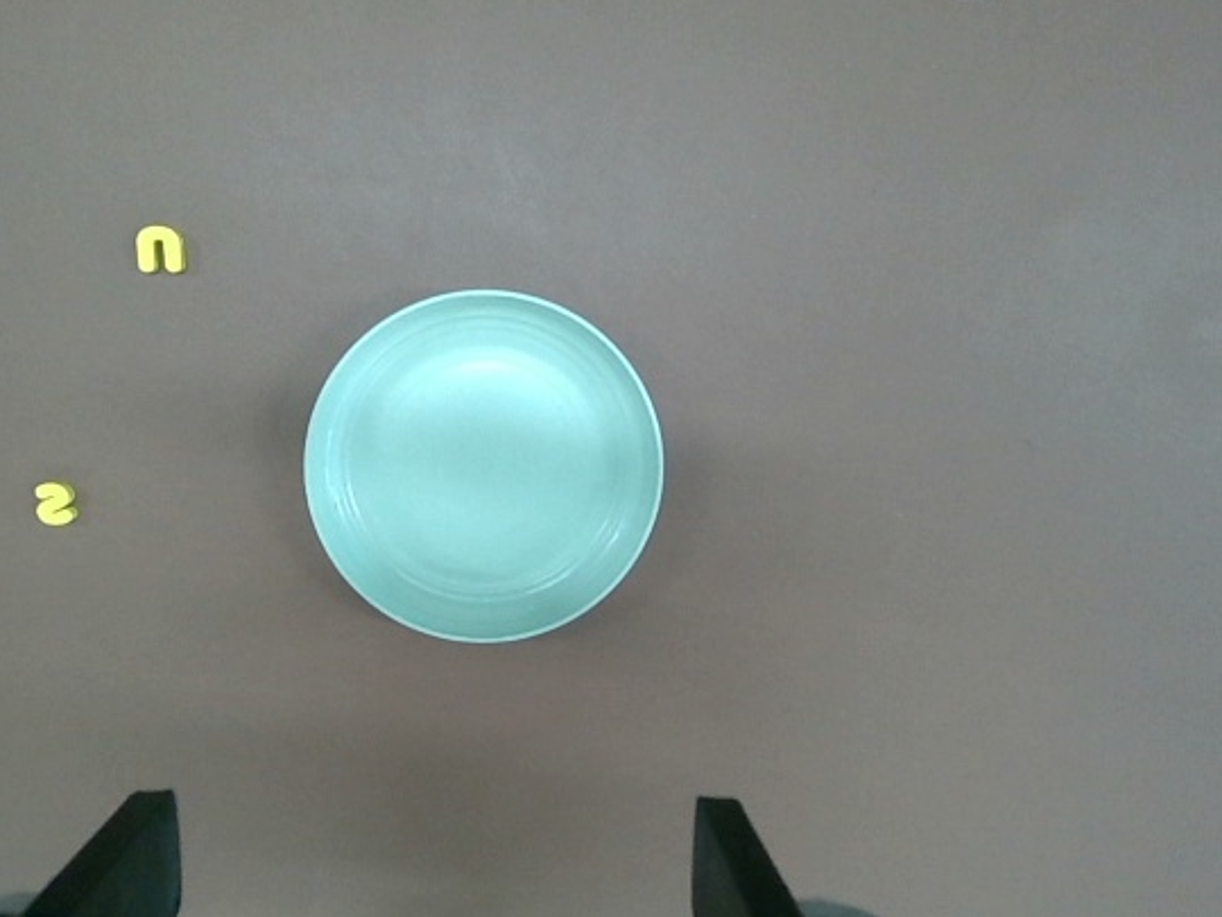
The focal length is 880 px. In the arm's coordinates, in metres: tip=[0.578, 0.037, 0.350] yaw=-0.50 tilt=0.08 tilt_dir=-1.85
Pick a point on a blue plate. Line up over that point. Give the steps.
Blue plate: pixel (485, 444)
Where the gripper would land: (467, 483)
Error right in the picture ≈ 0.010 m
Error up in the picture ≈ 0.023 m
Picture right, in the arm's axes = (cos(yaw), sin(yaw)) = (cos(-0.50), sin(-0.50)) = (0.878, -0.479)
Picture up, in the arm's axes = (-sin(yaw), cos(yaw)) = (0.479, 0.878)
Move = error right * picture right + error up * picture up = 0.010 * (0.878, -0.479) + 0.023 * (0.479, 0.878) = (0.020, 0.015) m
Target = tip + move = (0.578, 0.037) + (0.020, 0.015) = (0.598, 0.052) m
Distance to move = sqrt(0.020^2 + 0.015^2) = 0.025 m
Already lined up (within 0.02 m)? 0.025 >= 0.02, so no
